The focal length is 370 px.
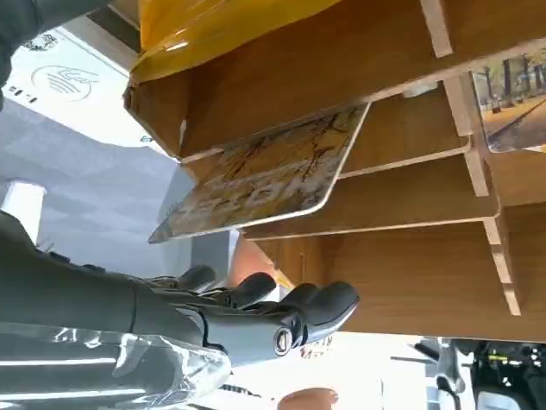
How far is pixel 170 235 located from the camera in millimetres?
96

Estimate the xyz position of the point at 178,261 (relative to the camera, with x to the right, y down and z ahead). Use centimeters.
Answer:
(-32.8, 19.3, 126.4)

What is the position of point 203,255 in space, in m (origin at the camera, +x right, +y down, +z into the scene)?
(-0.245, 0.174, 1.284)

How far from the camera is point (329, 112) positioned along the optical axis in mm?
112

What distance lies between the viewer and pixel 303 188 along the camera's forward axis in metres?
0.081

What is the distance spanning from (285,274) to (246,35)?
0.422 ft

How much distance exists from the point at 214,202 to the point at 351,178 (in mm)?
76

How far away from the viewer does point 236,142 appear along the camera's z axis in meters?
0.132

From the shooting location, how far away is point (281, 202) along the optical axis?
0.266 feet

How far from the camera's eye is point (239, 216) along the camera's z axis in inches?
3.36

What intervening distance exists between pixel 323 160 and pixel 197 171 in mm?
78

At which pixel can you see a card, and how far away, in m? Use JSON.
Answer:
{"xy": [268, 173], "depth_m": 0.098}

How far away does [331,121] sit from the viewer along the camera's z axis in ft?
0.355

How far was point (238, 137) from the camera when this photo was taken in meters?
0.130
